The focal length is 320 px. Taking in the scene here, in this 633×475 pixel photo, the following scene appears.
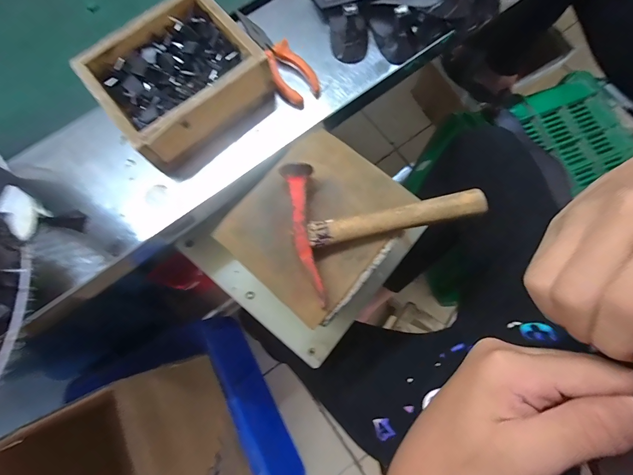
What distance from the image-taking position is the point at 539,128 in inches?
25.46

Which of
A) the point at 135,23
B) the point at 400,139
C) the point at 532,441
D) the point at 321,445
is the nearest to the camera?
the point at 532,441

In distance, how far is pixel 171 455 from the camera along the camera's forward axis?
51.5 centimetres

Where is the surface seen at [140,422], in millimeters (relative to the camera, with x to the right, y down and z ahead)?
(-265, 279, 484)

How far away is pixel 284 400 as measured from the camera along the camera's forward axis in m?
1.039

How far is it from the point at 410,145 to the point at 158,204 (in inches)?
42.58

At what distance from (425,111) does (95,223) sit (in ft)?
4.025

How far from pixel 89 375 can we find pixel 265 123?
86.6 centimetres

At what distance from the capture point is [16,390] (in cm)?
70.7

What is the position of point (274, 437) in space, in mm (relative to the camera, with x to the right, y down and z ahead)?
(-122, 581, 935)

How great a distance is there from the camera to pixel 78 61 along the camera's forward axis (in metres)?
0.372

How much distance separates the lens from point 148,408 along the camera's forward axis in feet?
1.698

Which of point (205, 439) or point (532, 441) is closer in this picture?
point (532, 441)

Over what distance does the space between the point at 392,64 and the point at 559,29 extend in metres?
1.043

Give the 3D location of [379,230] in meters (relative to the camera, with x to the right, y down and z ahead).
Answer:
(0.065, -0.007, 0.332)

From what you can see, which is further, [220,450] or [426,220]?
[220,450]

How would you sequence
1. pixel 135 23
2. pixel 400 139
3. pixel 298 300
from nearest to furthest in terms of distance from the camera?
pixel 298 300, pixel 135 23, pixel 400 139

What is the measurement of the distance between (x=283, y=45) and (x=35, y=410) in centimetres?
93.2

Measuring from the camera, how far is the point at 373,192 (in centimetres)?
36.0

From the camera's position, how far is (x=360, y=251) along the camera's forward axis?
34.3 centimetres

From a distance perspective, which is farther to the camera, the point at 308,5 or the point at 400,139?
the point at 400,139

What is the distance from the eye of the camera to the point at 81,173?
16.22 inches

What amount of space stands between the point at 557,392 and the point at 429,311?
0.985 meters
